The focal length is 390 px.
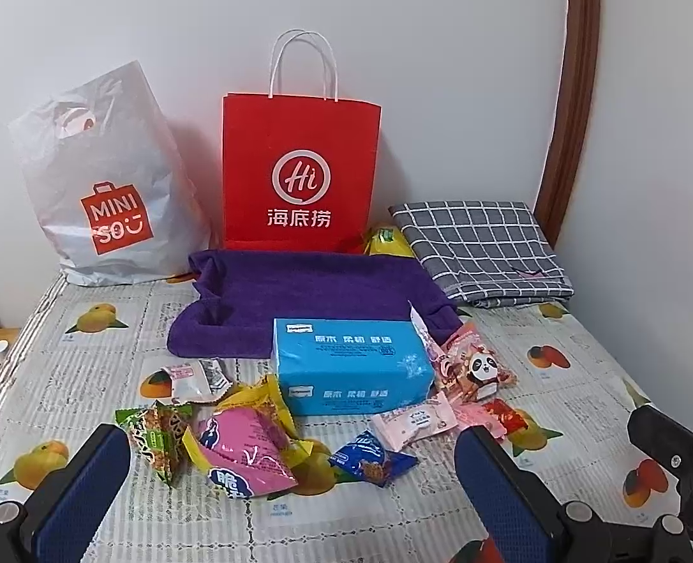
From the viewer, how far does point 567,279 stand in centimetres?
71.0

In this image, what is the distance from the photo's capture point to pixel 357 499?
289 millimetres

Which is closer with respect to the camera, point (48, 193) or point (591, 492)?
point (591, 492)

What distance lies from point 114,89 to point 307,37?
1.065 ft

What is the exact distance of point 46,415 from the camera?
29.2cm

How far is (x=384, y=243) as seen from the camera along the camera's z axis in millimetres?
664

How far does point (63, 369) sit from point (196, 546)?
0.266 m

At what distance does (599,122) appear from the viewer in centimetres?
65.9

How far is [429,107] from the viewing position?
666mm

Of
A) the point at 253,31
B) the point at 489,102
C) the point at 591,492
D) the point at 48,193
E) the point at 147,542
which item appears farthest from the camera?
the point at 489,102

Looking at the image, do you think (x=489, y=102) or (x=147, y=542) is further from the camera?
(x=489, y=102)

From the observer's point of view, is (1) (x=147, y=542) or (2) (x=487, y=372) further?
(2) (x=487, y=372)

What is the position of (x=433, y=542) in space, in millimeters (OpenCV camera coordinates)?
(78, 206, 260)

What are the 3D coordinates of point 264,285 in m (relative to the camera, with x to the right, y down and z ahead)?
(-0.120, 0.005, 0.566)

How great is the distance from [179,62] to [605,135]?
2.665 ft

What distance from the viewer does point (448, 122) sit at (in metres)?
0.690

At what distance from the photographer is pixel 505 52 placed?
2.093 ft

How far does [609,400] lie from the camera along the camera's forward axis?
44.2cm

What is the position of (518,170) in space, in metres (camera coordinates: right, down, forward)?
(0.382, -0.246, 0.782)

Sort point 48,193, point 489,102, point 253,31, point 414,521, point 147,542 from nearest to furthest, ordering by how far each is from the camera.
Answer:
point 147,542 → point 414,521 → point 48,193 → point 253,31 → point 489,102

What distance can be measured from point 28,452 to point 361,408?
0.333 meters

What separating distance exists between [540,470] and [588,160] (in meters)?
0.675

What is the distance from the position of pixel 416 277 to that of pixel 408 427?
299 mm
